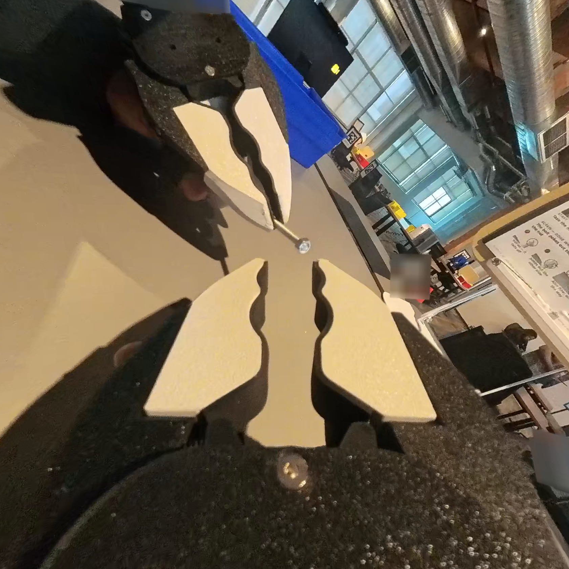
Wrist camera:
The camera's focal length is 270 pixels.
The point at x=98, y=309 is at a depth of 14cm.
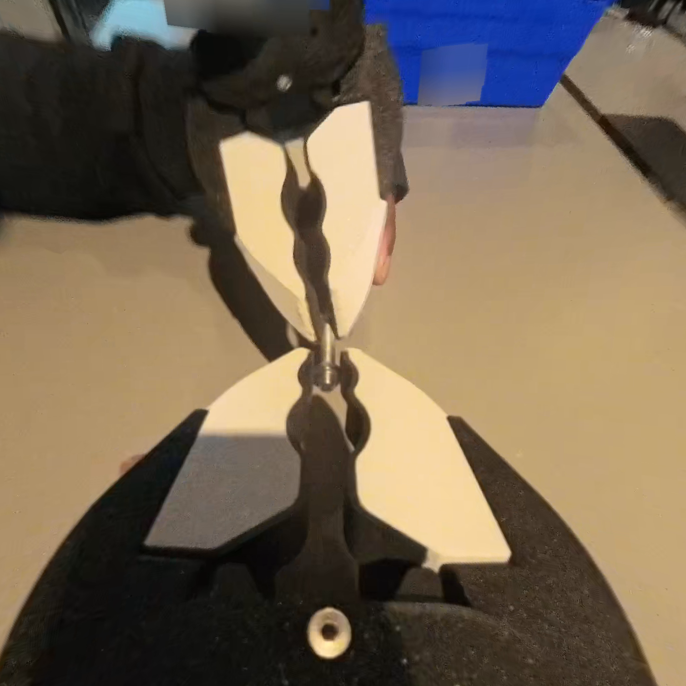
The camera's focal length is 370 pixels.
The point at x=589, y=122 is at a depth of 47cm.
